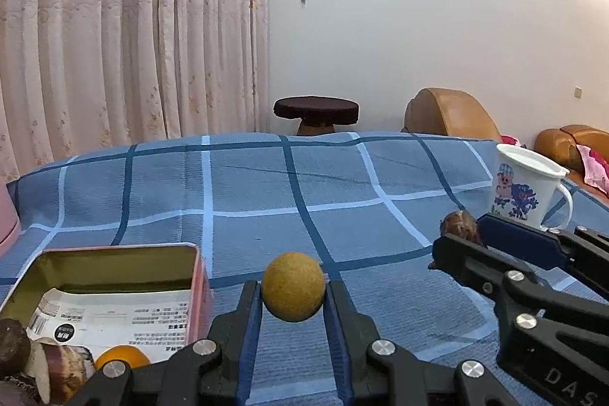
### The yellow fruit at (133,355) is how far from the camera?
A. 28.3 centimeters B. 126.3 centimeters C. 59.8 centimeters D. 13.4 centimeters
D. 13.4 centimeters

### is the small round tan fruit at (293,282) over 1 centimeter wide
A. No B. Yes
B. Yes

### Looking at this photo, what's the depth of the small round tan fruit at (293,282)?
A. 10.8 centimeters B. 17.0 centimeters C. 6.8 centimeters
A. 10.8 centimeters

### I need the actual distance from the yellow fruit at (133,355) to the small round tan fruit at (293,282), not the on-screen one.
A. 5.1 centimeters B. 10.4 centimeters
B. 10.4 centimeters

